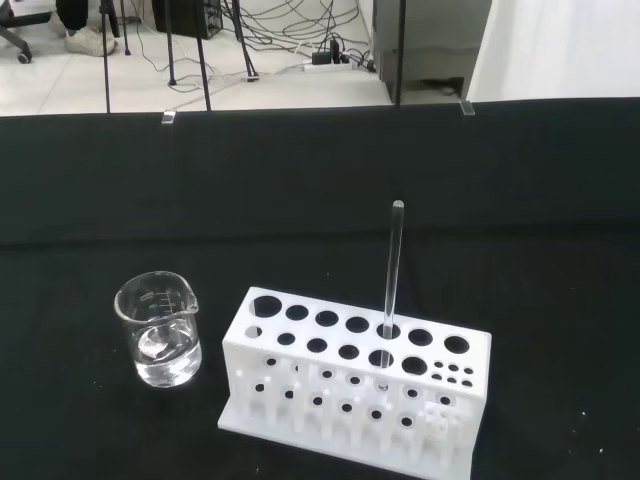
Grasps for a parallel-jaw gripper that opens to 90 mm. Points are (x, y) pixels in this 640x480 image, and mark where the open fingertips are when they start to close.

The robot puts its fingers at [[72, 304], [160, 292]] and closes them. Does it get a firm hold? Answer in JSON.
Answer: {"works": false, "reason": "finger_hits_object"}

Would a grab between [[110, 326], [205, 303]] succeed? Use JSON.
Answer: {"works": true}

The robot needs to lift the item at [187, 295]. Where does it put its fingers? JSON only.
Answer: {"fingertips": [[109, 329], [205, 302]]}

